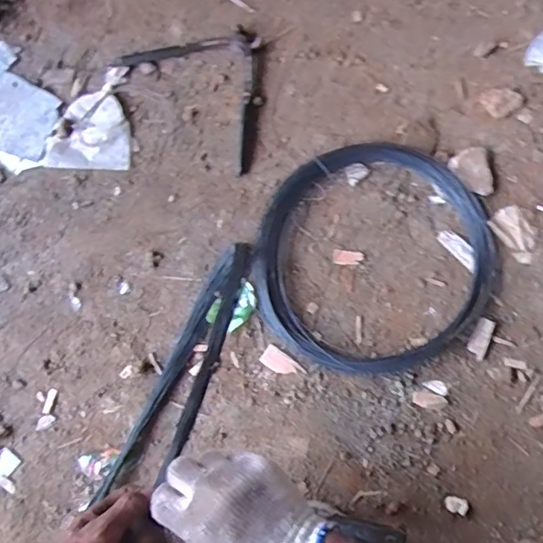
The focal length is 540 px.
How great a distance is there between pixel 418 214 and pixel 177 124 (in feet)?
1.210

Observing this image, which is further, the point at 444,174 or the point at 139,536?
the point at 444,174

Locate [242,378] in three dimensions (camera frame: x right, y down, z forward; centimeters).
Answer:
(-3.7, 13.8, 69.7)

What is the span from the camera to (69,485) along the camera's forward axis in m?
0.683

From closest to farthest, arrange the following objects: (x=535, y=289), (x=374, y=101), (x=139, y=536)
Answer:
1. (x=139, y=536)
2. (x=535, y=289)
3. (x=374, y=101)

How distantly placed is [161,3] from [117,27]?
7.7 centimetres

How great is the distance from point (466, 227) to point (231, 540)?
0.494 m

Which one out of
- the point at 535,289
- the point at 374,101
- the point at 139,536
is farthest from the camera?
the point at 374,101

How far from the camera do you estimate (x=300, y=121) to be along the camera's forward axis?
2.543 ft

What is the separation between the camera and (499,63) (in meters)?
0.776

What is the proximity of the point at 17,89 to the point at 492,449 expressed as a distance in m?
0.820

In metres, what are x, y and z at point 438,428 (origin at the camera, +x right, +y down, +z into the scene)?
(0.207, 0.194, 0.667)

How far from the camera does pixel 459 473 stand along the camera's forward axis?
0.652 meters

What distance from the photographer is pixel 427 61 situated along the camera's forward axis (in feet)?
2.573

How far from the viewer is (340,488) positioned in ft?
2.147

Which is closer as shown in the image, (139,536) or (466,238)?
(139,536)

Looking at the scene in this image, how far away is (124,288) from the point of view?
0.731m

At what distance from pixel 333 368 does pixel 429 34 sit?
0.508 meters

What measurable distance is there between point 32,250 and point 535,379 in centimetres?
69.3

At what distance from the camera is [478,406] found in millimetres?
668

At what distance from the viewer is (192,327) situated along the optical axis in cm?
69.6

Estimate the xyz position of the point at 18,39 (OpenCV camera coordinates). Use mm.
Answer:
(-382, -349, 813)
